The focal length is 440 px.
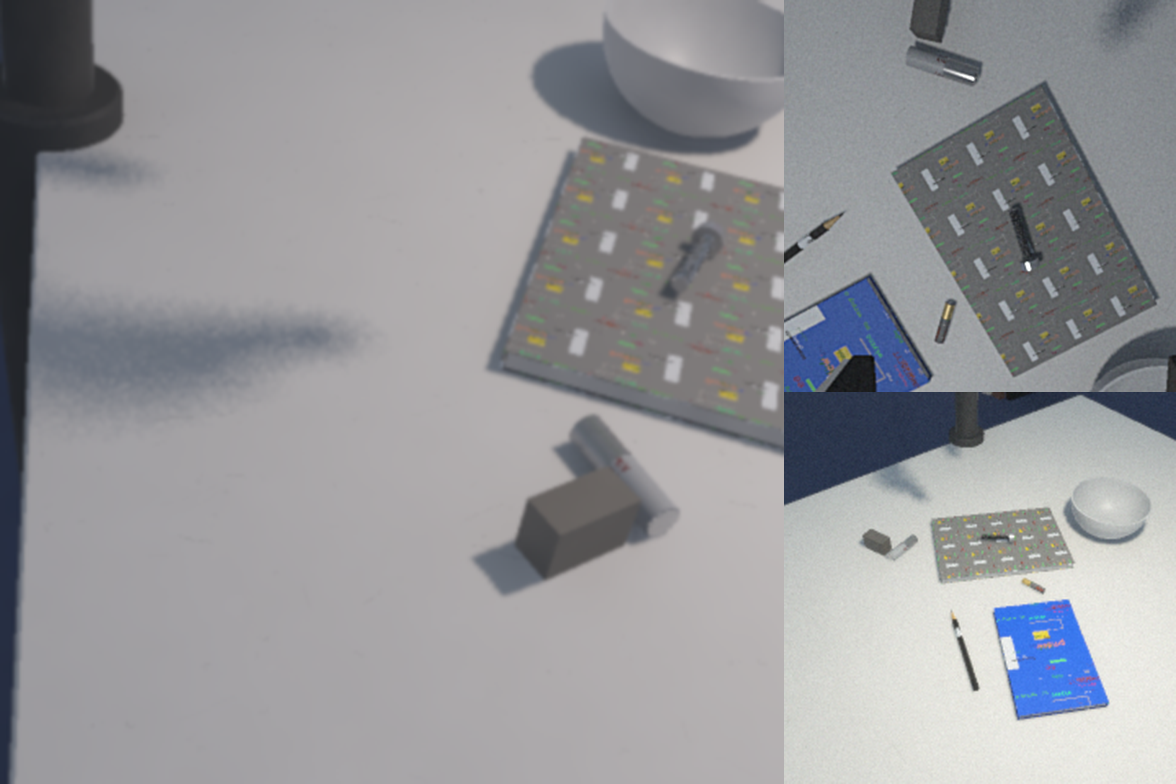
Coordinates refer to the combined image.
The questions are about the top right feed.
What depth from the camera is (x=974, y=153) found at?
42.3cm

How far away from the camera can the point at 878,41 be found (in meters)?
0.435

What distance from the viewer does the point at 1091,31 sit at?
0.415 meters

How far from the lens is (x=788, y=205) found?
0.460 metres

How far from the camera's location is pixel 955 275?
0.437 m

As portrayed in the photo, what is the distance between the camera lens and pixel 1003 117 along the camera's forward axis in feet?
1.369

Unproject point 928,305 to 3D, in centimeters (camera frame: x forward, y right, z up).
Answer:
(45.6, -5.2, -11.5)

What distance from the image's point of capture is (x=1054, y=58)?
42.0 cm

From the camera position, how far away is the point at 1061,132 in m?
0.413
